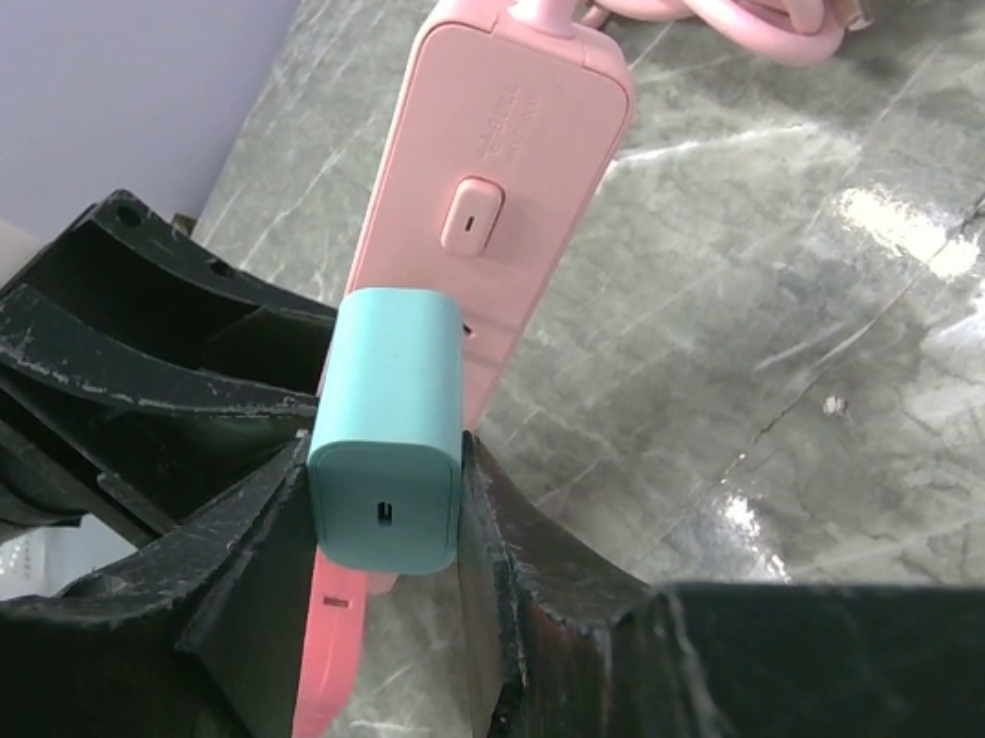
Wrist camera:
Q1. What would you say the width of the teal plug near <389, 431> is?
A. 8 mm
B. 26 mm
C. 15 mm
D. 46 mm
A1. B

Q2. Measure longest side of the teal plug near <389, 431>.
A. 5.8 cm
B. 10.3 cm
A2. A

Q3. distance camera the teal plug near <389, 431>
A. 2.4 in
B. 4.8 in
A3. B

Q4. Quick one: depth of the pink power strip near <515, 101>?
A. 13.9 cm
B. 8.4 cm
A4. A

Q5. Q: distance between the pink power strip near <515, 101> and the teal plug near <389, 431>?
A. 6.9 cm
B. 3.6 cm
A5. A

